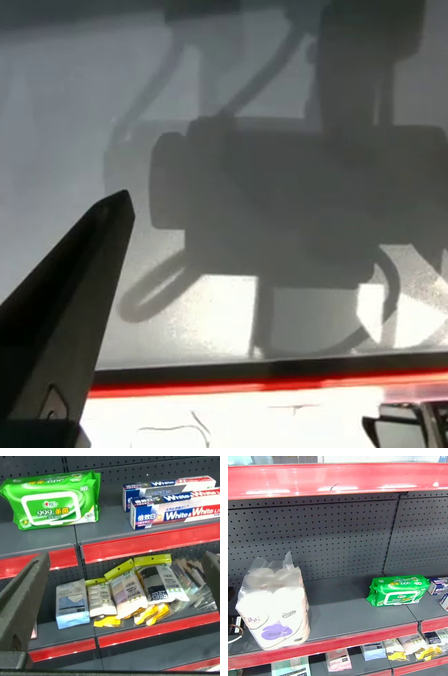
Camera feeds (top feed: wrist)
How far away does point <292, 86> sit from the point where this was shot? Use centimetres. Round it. 16 cm
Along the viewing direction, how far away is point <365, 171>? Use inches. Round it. 6 in
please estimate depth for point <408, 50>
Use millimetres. 147 mm
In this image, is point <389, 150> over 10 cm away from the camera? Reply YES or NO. YES
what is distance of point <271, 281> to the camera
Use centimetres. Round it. 17 cm
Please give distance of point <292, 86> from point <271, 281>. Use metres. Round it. 0.07 m
